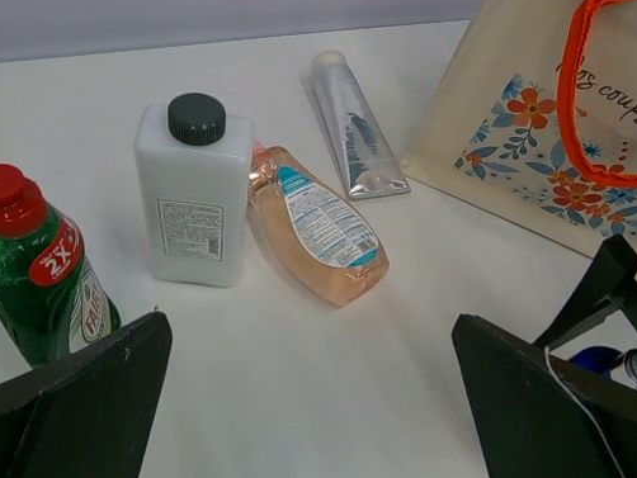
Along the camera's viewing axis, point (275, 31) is twenty-eight inches out.
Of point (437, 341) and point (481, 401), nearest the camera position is point (481, 401).
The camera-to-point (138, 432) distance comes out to five inches.
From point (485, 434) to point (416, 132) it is eighteen inches.
